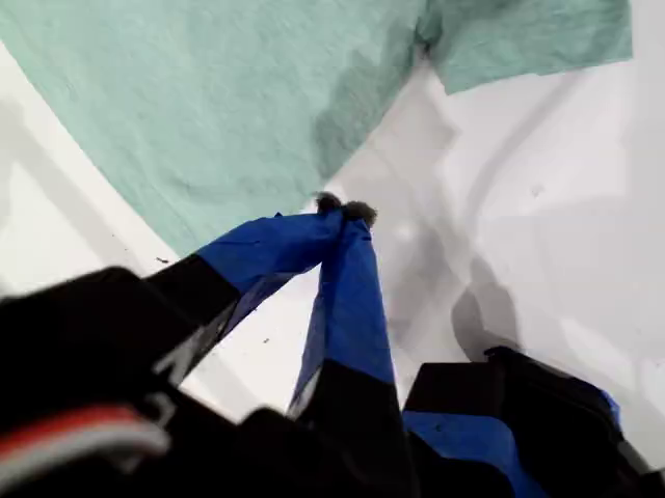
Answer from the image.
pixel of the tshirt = (208, 104)
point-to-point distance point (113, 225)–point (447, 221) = 0.241 m
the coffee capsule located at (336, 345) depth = Not in this picture
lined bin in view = No
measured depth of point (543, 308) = 0.271 m
